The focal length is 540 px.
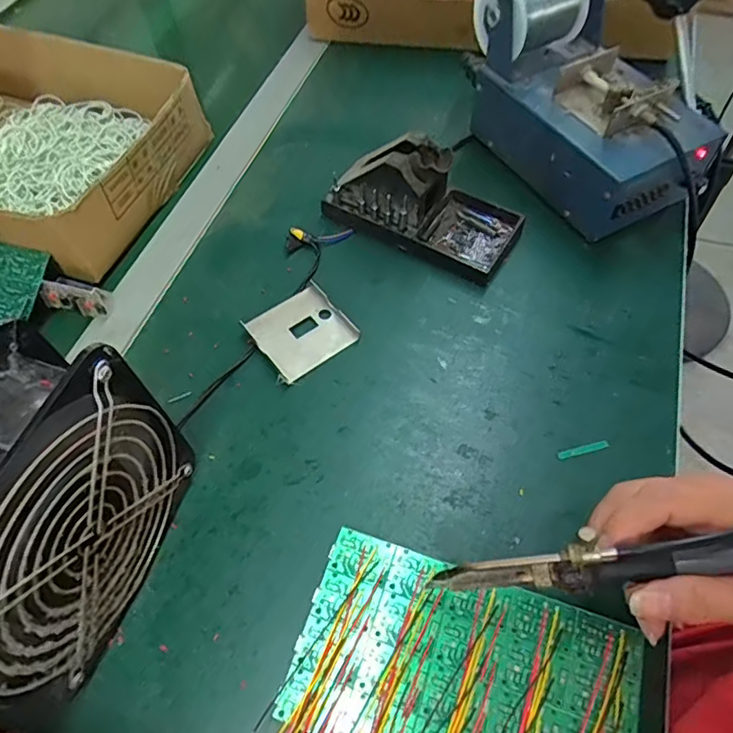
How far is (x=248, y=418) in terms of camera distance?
0.386 metres

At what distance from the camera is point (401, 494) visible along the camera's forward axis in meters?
0.354

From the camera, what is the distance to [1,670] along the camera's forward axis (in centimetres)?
23.1

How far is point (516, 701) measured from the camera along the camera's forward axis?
28.0 centimetres

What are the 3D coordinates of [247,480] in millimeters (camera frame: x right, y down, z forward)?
(-79, 76, 363)

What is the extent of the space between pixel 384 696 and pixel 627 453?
0.712 feet

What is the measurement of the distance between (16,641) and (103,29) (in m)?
1.260

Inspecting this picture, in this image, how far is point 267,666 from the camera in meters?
0.302

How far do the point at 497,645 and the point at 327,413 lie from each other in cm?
17.9

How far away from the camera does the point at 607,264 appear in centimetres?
45.3

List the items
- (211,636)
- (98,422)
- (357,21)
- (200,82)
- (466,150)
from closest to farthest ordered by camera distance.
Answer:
(98,422), (211,636), (466,150), (357,21), (200,82)

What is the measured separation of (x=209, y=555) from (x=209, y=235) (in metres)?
0.282

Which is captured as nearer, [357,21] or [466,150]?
[466,150]

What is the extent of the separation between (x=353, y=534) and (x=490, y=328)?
0.193m

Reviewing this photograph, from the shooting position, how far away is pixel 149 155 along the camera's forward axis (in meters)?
0.478

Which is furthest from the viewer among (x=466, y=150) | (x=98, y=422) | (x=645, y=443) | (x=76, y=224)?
(x=466, y=150)

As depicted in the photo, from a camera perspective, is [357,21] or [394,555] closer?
[394,555]

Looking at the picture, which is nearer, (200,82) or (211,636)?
(211,636)

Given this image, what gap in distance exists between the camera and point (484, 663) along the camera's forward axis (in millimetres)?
290

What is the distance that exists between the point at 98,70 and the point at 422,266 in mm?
423

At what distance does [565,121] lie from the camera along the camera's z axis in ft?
1.517

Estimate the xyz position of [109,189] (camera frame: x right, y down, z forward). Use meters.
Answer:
(-0.208, -0.144, 0.440)

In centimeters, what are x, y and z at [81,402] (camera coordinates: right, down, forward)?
(-12.8, 1.6, 24.3)
